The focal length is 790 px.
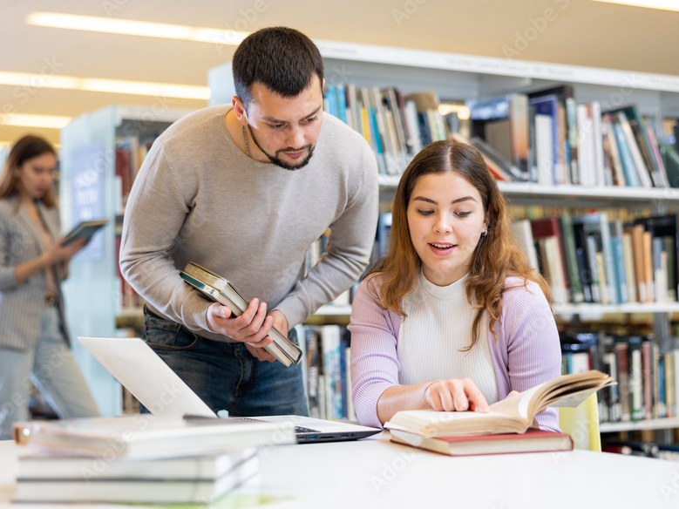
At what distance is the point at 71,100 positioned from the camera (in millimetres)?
7683

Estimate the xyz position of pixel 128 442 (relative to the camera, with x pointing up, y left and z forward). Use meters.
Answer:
(-0.19, 0.21, 0.79)

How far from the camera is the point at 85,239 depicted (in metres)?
3.17

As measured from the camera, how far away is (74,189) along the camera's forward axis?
3753 mm

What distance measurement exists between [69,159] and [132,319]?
2.85 feet

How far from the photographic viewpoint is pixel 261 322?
5.07ft

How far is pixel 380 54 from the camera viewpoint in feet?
8.41

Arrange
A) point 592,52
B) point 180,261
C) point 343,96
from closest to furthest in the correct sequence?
point 180,261 → point 343,96 → point 592,52

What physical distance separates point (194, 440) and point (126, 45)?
558 cm

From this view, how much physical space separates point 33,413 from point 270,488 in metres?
4.10

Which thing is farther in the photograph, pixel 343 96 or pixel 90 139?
pixel 90 139

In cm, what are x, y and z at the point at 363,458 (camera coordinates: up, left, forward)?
(-30, -3, 115)

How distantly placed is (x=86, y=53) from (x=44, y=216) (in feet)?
10.2

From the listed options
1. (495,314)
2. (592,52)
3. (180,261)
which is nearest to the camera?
(495,314)

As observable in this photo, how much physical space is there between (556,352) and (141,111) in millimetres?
2403

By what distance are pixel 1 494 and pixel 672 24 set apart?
18.6ft

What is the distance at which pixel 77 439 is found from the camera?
0.83 m

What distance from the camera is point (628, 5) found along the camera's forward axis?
510 centimetres

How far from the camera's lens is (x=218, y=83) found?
2.53 meters

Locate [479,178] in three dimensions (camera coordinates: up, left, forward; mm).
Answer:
(162, -298, 1671)

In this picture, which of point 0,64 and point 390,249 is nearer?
point 390,249

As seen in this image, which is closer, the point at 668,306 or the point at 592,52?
the point at 668,306

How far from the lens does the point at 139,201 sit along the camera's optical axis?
1.64 m
